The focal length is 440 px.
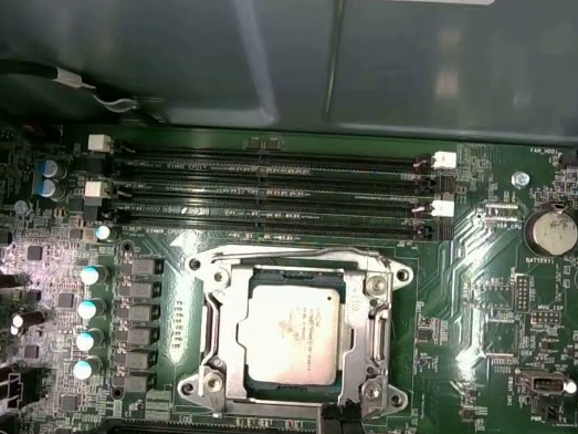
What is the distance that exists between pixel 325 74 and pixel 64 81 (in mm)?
96

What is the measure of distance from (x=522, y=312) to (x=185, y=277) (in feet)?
0.504

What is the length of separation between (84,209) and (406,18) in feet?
0.479

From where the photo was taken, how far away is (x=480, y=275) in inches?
7.64

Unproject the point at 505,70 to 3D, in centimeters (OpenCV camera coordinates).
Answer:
(6.7, -4.5, 13.4)

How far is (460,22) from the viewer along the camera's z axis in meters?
0.110

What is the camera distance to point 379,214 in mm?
196

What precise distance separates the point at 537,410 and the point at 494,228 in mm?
84

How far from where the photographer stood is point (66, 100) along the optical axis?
0.186 m

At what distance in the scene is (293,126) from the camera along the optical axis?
0.658 ft

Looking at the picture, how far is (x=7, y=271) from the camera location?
0.204 m

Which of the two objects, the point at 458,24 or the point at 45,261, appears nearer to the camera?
the point at 458,24

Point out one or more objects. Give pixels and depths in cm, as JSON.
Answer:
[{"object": "case wall", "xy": [175, 43], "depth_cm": 13.9}, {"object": "cpu", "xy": [294, 334], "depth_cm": 18.7}]

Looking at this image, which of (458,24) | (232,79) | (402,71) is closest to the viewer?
(458,24)

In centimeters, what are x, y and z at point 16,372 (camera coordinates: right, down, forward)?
(-11.8, 6.7, 18.9)

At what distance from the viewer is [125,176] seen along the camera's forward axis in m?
0.198

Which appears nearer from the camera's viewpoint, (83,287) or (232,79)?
(232,79)

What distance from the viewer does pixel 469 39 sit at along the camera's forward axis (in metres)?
0.118
